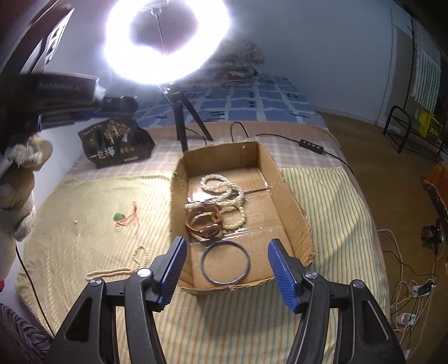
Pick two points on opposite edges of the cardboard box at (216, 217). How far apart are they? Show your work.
True size ≈ 18.5 cm
Opposite edges: (170, 225), (298, 205)
Size in the image = √((298 − 170)² + (225 − 205)²) = 130 px
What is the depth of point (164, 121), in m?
0.636
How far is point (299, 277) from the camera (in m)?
0.075
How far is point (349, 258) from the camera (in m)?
0.218
